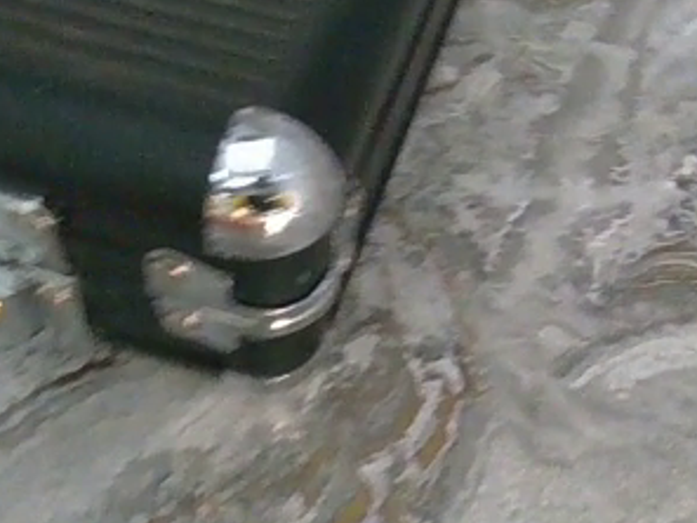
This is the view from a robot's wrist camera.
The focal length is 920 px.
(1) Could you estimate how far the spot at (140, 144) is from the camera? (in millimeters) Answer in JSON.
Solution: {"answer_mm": 129}
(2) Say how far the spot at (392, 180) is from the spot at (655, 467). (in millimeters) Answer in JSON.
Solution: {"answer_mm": 85}
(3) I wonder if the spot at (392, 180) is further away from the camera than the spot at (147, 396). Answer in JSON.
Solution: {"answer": true}
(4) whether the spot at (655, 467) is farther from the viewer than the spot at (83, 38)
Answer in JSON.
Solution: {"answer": true}
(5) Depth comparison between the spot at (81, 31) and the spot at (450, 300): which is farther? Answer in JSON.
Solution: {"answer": "spot at (450, 300)"}
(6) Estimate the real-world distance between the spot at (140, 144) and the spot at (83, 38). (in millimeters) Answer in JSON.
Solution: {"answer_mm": 23}
